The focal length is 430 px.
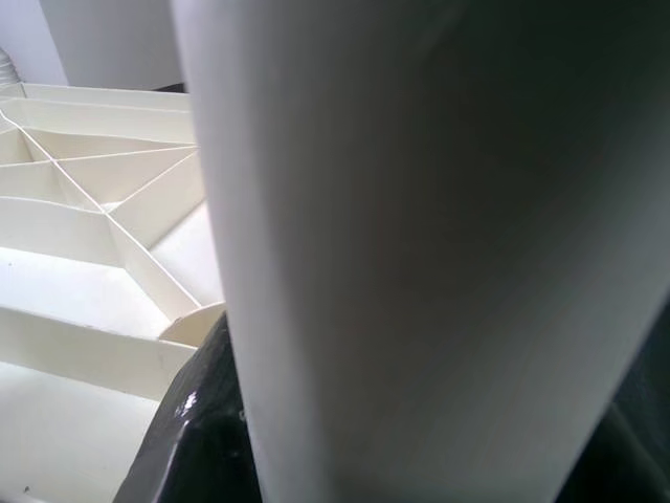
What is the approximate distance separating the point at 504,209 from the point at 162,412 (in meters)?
0.057

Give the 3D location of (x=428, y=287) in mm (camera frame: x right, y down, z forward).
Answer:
(11, 5, 51)

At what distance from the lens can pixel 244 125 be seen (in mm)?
59

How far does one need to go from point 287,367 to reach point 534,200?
0.040 metres

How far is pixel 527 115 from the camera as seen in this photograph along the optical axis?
45mm

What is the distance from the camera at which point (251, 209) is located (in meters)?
0.061

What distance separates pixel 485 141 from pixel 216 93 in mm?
40

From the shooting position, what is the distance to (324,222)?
53mm

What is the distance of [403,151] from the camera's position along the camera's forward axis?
0.046 meters

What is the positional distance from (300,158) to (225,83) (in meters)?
0.018

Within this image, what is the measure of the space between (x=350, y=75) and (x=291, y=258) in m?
0.024

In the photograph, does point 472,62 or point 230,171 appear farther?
point 230,171

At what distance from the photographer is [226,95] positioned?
2.39 inches

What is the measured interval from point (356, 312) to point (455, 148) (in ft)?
0.077

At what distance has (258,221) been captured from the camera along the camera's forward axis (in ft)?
0.198

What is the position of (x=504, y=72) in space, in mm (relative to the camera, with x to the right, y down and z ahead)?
(17, -18, 43)

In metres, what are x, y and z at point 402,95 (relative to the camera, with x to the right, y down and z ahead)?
(0.007, -0.016, 0.045)

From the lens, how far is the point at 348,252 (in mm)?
52

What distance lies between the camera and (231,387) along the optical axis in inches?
2.52
